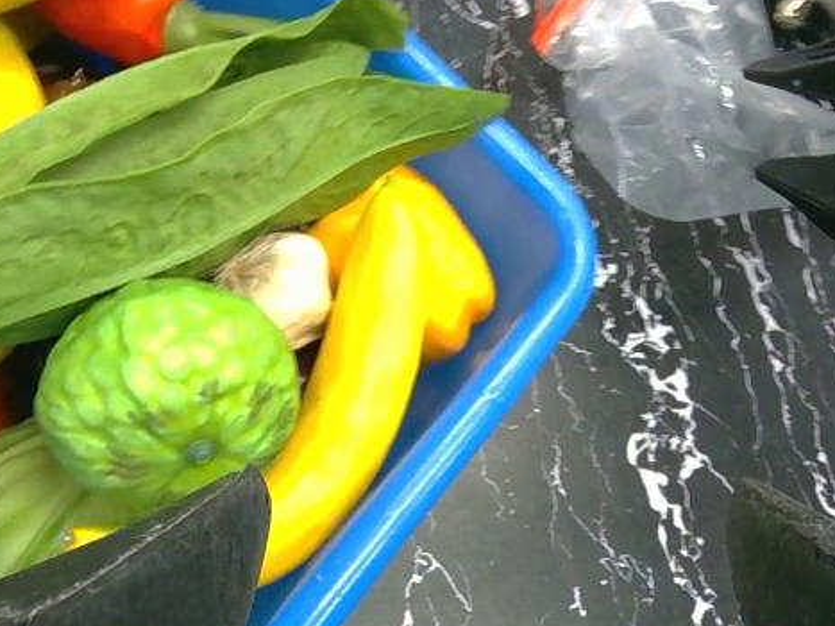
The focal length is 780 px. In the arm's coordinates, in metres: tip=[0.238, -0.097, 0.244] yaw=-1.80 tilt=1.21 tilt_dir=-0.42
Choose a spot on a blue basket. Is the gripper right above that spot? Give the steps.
Blue basket: at (492, 174)
Spot straight below the gripper: (339, 539)
Error right in the image: about 0.057 m
Error up in the image: about 0.153 m
Image right, in the arm's axes = (cos(yaw), sin(yaw)) = (cos(-1.80), sin(-1.80)) = (-0.227, -0.974)
Image up, in the arm's axes = (-sin(yaw), cos(yaw)) = (0.974, -0.227)
Move = error right * image right + error up * image up = 0.057 * (-0.227, -0.974) + 0.153 * (0.974, -0.227) = (0.136, -0.090) m
Target = tip + move = (0.238, -0.097) + (0.136, -0.090) = (0.374, -0.187) m
Length of the move = sqrt(0.136^2 + (-0.090)^2) = 0.163 m
Lined up (within 0.02 m)? 0.163 >= 0.02, so no
